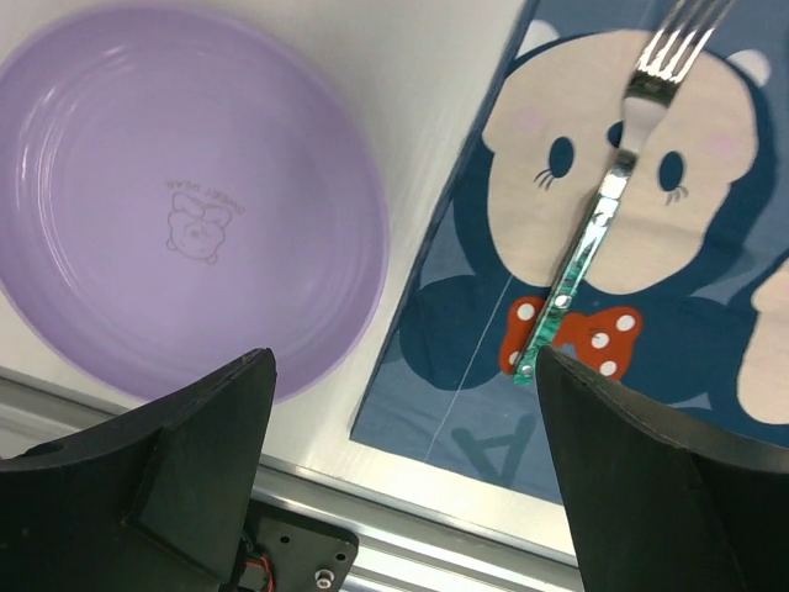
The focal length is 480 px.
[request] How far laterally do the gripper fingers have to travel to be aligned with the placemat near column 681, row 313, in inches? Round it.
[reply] Right 6 in.
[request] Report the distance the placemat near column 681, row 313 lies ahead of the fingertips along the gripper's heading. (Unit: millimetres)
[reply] 84 mm.
